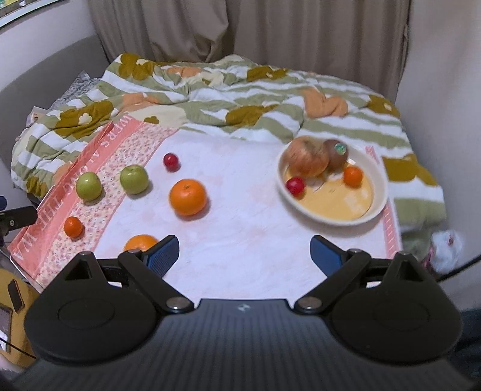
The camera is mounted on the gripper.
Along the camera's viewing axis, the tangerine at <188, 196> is 0.317 m out.
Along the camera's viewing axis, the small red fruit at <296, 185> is 0.338 m out.
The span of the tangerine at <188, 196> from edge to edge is 0.056 m.
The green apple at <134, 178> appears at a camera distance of 0.344 m.
